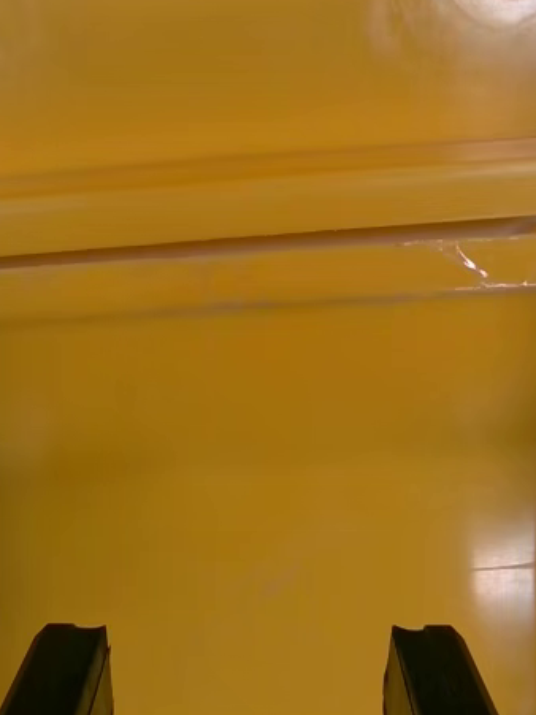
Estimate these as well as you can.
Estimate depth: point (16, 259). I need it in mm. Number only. 168
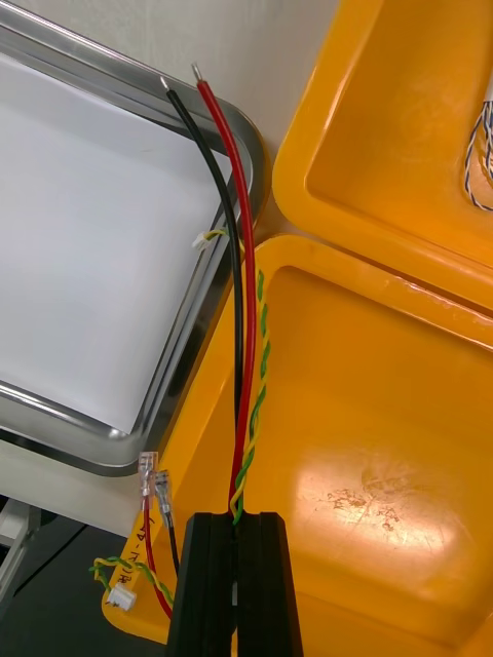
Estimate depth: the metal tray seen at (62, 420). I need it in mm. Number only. 300
